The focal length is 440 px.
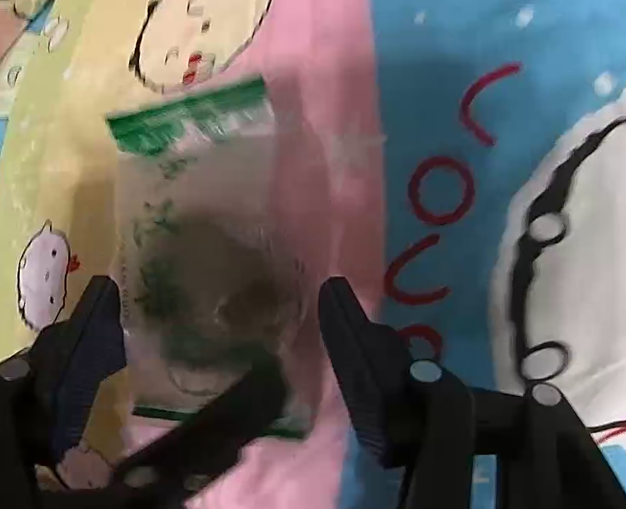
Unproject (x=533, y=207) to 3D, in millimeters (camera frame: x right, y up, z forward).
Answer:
(70, 11, 124)

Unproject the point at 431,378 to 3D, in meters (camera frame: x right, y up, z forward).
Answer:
(0.025, -0.025, 0.084)

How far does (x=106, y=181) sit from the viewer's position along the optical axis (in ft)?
0.72

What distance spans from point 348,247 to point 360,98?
0.06m

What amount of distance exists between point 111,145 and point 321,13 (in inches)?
5.52

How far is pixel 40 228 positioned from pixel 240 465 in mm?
205

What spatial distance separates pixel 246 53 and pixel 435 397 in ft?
0.56

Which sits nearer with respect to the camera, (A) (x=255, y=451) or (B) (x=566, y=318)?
(B) (x=566, y=318)

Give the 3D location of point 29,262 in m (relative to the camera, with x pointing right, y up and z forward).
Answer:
(-0.187, -0.012, 0.247)

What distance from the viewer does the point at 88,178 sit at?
230mm

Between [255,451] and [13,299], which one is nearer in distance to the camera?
[255,451]

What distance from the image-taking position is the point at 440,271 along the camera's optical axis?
0.14 meters

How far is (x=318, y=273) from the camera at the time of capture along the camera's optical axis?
6.01 inches

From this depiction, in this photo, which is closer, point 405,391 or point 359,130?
point 405,391

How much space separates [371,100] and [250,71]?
64mm

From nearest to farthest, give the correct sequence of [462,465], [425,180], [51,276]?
[462,465], [425,180], [51,276]

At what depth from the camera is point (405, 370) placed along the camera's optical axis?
8.8 centimetres

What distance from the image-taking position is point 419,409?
0.08 m

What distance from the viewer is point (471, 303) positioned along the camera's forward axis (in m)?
0.13

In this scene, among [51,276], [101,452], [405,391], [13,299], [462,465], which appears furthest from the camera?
[13,299]

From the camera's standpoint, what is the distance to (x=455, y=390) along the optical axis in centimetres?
8.1

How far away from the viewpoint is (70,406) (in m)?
0.07

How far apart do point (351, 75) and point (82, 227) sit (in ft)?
0.56
